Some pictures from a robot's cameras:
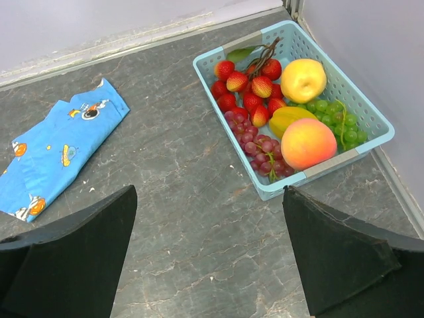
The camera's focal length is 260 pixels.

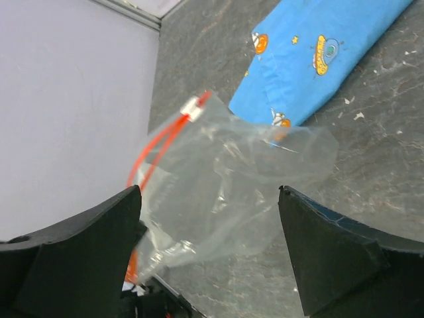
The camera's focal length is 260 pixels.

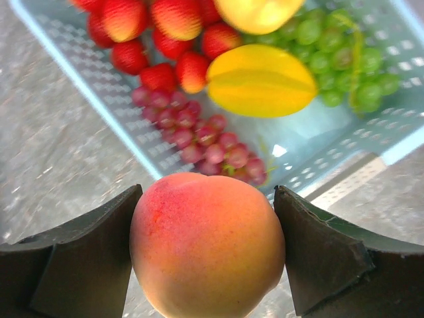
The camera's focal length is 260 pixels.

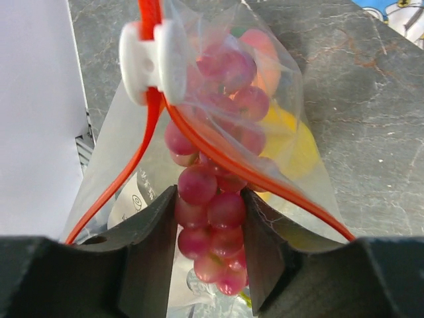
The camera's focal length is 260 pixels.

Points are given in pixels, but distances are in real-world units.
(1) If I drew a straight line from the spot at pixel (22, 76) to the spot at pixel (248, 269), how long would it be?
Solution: 22.9 inches
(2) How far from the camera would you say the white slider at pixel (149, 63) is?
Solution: 3.3 inches
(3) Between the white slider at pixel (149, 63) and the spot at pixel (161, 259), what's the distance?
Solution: 2.7 inches
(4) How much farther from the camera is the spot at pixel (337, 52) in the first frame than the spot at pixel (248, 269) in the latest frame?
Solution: 16.0 inches
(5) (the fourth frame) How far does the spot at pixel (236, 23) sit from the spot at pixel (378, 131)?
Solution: 6.7 inches
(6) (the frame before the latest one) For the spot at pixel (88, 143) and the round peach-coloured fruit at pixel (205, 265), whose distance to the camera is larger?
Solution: The spot at pixel (88, 143)
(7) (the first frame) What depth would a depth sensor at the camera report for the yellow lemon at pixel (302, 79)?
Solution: 16.3 inches
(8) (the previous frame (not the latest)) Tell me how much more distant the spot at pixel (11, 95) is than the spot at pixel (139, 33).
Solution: 3.7 inches
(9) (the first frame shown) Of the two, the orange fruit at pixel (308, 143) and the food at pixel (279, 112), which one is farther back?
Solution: The food
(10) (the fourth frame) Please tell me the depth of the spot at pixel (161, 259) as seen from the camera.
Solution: 3.7 inches
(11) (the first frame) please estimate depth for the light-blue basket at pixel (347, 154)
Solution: 13.7 inches
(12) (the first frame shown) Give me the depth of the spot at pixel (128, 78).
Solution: 23.9 inches
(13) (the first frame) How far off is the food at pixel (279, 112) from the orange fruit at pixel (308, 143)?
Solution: 4.4 inches
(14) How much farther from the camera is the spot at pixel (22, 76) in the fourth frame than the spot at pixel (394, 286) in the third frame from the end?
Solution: 17.3 inches
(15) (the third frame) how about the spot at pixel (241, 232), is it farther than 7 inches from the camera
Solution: Nope
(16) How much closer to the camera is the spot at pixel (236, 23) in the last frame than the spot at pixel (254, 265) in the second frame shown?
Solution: 5.1 inches
